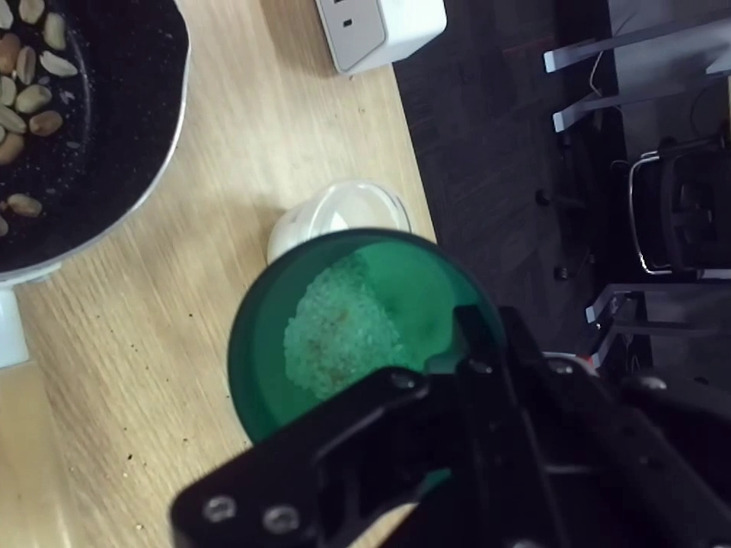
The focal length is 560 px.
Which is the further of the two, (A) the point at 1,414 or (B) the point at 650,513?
(A) the point at 1,414

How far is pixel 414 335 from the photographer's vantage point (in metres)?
0.17

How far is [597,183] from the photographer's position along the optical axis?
3258 millimetres

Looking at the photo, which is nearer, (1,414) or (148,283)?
(1,414)

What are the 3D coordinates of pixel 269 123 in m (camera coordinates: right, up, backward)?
(-0.062, 0.098, -0.367)

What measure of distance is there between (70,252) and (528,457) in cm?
17.2

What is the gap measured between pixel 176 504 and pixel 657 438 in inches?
3.10

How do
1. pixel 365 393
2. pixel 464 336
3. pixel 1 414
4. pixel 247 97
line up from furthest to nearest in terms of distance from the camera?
pixel 247 97
pixel 1 414
pixel 464 336
pixel 365 393

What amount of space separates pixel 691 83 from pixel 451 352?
3366 millimetres

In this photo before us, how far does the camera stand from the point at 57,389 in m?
0.27

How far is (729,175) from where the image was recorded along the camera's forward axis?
2373mm

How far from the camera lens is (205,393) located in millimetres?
335

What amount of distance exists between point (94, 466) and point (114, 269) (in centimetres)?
9.9

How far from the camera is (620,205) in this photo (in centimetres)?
321.7

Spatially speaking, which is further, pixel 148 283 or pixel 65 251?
pixel 148 283

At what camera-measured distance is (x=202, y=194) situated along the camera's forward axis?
331 millimetres

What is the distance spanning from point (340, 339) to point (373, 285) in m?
0.02

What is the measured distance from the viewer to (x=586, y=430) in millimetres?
100

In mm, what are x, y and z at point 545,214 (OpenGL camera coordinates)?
(942, 313, -2885)

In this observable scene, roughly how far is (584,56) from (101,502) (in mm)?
3388

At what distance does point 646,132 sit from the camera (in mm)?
3324

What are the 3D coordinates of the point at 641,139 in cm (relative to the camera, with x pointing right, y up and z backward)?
(168.7, 82.2, -335.0)

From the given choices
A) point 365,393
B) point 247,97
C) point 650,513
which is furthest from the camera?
point 247,97
